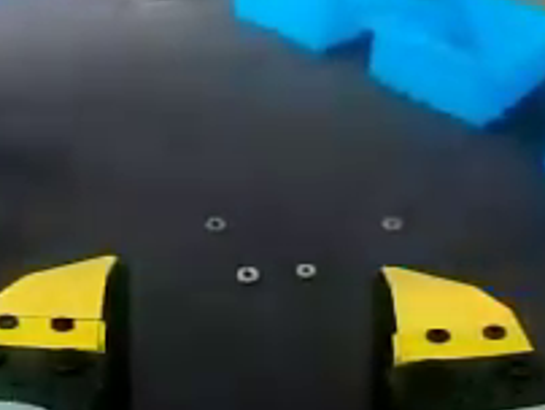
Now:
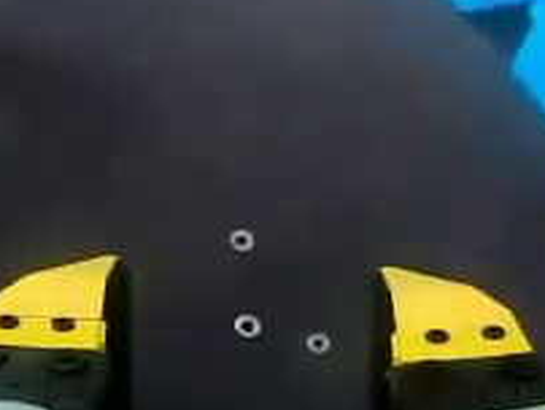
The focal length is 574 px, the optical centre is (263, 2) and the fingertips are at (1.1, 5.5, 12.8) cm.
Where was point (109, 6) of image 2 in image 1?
[43, 104]
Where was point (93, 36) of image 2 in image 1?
[39, 125]
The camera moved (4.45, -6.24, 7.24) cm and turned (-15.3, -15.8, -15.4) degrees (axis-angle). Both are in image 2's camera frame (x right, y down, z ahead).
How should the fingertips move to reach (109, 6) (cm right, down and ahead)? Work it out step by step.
Same point in image 1: (43, 104)
Lens distortion: too large to triangulate
Estimated depth ≈ 32.6 cm
Right of the camera ≈ -9.0 cm
Down from the camera ≈ 0.2 cm
Offset = (right, down, depth) - fingertips = (-9.0, 0.2, 32.6) - (1.1, 5.5, 12.8) = (-10.1, -5.3, 19.8) cm
Is that point where the fingertips would close? no
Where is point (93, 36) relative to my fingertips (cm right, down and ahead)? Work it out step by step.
Same point in image 1: (39, 125)
Lens distortion: too large to triangulate
Estimated depth ≈ 30.4 cm
Right of the camera ≈ -9.4 cm
Down from the camera ≈ 1.9 cm
Offset = (right, down, depth) - fingertips = (-9.4, 1.9, 30.4) - (1.1, 5.5, 12.8) = (-10.5, -3.6, 17.6) cm
Is that point where the fingertips would close? no
